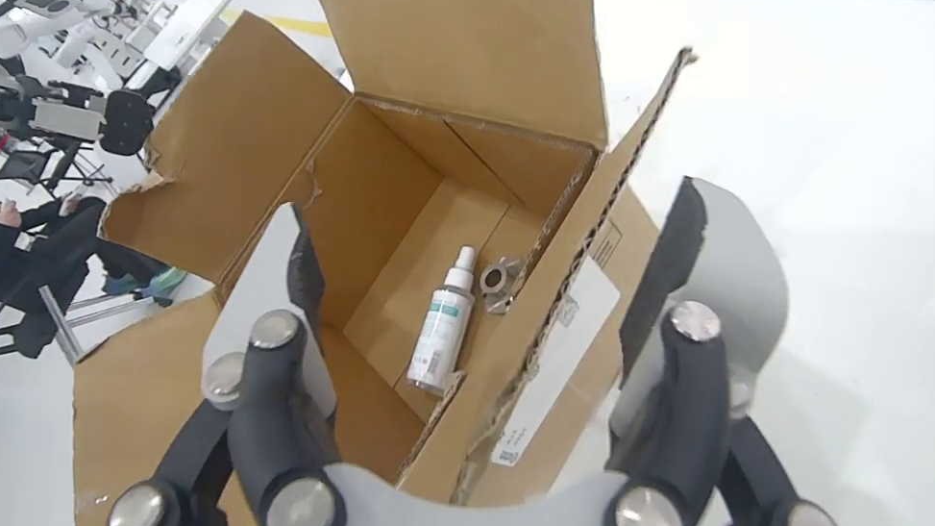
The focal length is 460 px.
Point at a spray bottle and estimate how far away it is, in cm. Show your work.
Position in the image: (441, 324)
Edge pixels: (425, 388), (470, 246)
Span in the image = sqrt((470 - 425)^2 + (388 - 246)^2) = 149 px
Actual span ≈ 13.5 cm
Depth = focal length * actual span / span in the image = 460 * 13.5 / 149 = 41.7 cm
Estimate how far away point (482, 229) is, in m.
0.494
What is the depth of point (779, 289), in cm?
8.3
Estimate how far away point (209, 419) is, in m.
0.083
